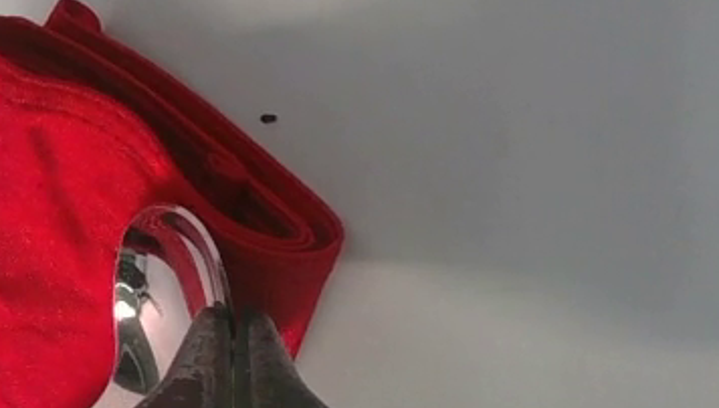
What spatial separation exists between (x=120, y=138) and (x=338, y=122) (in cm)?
3.8

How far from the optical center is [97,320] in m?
0.168

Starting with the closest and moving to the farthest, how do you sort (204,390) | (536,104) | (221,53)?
(204,390) < (536,104) < (221,53)

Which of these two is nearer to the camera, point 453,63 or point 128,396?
point 453,63

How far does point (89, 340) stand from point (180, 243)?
0.127 ft

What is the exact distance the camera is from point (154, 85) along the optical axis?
0.167 m

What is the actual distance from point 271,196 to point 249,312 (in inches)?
0.95

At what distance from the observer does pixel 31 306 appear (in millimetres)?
172

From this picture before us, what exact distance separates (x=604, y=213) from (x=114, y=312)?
8.9 cm

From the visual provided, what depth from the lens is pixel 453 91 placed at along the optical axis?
0.142 metres

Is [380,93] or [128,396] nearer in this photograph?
[380,93]

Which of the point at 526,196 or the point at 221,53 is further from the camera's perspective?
the point at 221,53

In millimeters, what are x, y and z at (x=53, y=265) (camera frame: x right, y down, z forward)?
(-61, 12, 166)

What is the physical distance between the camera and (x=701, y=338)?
0.131 meters

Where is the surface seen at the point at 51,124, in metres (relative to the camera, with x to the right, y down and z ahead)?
(-0.056, -0.014, 0.152)

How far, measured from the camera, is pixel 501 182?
14.1 centimetres

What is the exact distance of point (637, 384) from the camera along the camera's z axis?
137 mm

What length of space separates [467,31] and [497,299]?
43 millimetres

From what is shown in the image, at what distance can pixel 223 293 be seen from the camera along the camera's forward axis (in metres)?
0.147

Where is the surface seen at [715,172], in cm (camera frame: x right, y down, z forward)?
(4.8, -0.4, 12.6)

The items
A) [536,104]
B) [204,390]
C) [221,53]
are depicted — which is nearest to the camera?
[204,390]

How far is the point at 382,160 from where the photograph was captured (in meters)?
0.151

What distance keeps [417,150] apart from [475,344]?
1.33 inches
